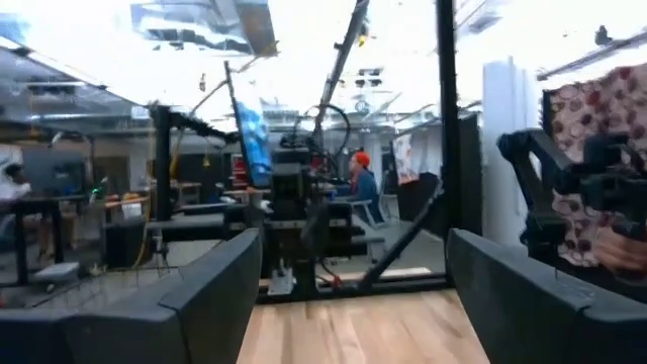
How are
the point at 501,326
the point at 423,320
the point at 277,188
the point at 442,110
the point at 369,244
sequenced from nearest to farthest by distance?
the point at 501,326 → the point at 277,188 → the point at 423,320 → the point at 442,110 → the point at 369,244

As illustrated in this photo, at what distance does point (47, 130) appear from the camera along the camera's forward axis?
436.9 centimetres

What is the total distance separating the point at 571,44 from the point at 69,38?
5.219 m

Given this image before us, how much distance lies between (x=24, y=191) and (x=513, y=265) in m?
4.386

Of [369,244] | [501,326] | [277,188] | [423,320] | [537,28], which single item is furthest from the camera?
[537,28]

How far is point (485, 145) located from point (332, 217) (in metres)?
4.199

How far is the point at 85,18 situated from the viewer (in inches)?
126.46

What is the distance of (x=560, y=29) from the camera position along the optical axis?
3455 mm

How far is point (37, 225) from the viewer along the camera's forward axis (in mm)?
3700

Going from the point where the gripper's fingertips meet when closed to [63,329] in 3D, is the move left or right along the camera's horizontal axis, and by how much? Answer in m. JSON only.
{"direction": "left", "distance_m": 0.039}

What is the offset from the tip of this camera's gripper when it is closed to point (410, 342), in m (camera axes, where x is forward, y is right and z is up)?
(0.438, 0.132, -0.245)

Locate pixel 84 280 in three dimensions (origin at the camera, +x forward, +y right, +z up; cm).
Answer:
(340.1, -253.8, -100.2)

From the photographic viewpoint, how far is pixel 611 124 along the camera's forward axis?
2.288m

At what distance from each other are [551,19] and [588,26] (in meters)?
0.359

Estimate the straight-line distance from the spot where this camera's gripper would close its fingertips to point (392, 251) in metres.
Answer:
0.684

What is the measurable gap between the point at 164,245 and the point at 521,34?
4.256 metres

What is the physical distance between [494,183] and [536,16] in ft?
6.334

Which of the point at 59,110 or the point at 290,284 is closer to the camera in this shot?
the point at 290,284

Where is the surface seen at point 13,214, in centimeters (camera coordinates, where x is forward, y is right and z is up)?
(330.1, -318.1, -30.3)

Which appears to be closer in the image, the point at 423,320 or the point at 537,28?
the point at 423,320

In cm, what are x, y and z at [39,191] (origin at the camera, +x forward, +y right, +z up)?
(331.9, -293.3, -6.7)

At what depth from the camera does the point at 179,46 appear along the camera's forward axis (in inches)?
151.19

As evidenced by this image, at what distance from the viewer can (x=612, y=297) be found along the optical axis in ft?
0.206

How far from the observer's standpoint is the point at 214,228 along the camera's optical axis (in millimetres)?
1076

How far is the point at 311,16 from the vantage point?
3.541 m

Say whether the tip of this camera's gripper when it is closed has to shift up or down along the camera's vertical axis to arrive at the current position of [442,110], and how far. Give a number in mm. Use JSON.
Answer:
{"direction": "up", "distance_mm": 192}

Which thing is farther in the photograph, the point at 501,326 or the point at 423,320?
the point at 423,320
